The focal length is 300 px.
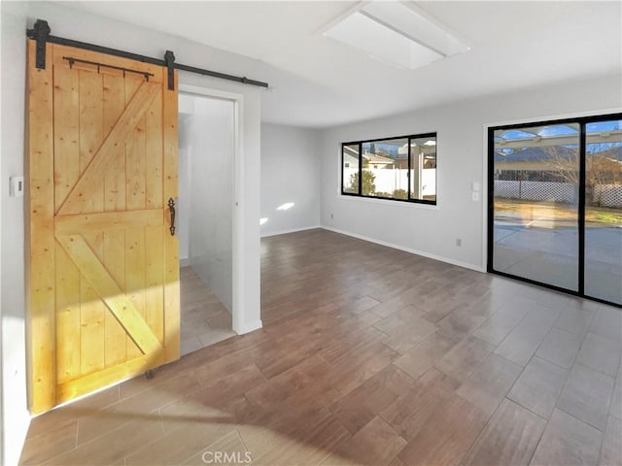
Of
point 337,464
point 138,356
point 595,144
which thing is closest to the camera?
point 337,464

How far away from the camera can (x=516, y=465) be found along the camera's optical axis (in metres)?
1.51

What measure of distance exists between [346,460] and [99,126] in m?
2.45

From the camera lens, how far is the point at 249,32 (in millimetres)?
2262

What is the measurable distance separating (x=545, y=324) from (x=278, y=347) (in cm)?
263

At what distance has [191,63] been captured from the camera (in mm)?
2297

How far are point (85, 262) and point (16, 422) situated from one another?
0.88 metres

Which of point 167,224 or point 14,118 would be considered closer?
point 14,118

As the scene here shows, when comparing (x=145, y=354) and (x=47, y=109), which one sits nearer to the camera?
(x=47, y=109)

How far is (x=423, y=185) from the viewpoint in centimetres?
568

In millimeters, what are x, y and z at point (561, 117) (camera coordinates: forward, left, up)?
(3672, -3048, 1403)

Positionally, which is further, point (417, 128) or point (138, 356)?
point (417, 128)

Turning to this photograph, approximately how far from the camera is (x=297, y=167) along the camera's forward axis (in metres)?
7.53

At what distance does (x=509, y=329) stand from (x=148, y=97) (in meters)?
3.63

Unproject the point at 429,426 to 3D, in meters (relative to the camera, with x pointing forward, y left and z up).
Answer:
(1.75, -0.69, -1.12)

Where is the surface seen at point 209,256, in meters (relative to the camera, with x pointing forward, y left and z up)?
(3.90, 1.32, -0.31)

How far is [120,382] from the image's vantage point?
2.14 metres

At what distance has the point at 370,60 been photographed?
2896 mm

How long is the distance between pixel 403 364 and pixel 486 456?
81 cm

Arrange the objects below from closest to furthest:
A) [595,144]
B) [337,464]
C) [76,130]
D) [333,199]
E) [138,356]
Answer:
[337,464]
[76,130]
[138,356]
[595,144]
[333,199]

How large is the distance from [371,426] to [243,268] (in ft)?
5.23

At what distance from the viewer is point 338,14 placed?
2.04m

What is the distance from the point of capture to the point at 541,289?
387 cm
